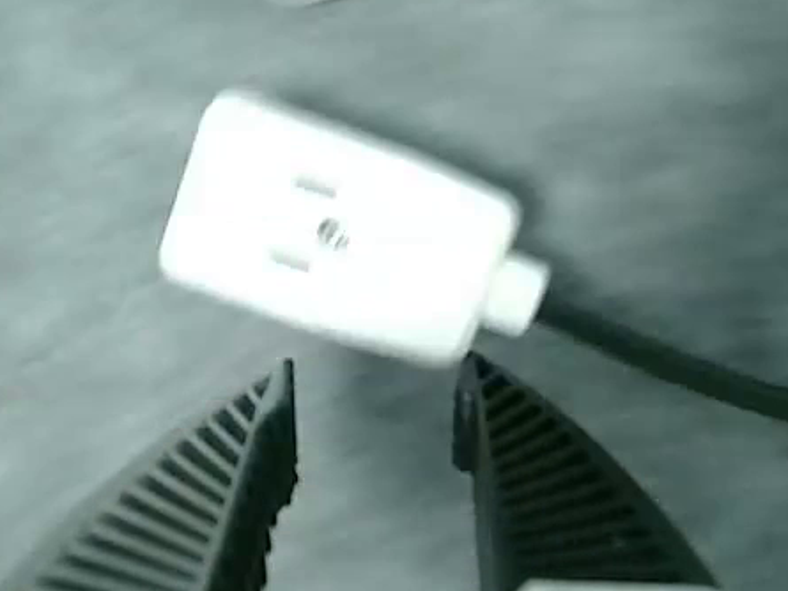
Would a ruler show the plug @ (307,222) as wider than 50 mm? True or false?
False.
What's the overall length of the plug @ (307,222)? Roughly is fine.
Probably 56 mm.
How far does the camera sit from the plug @ (307,222)? Roughly is fine.
Depth: 115 mm.
